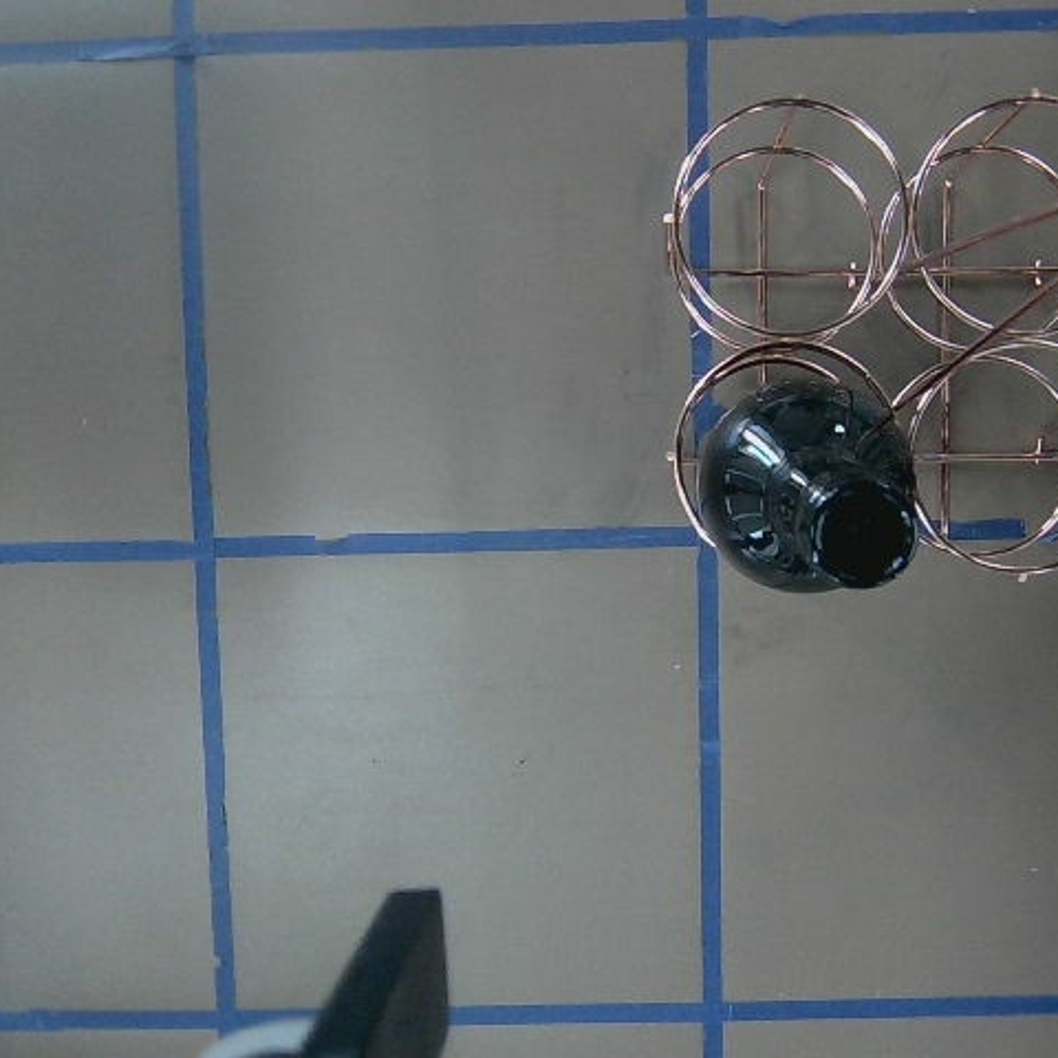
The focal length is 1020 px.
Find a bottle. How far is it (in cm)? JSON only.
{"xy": [783, 441], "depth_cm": 32.0}
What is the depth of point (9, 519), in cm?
49.4
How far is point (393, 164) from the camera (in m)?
0.480
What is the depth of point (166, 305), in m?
0.486
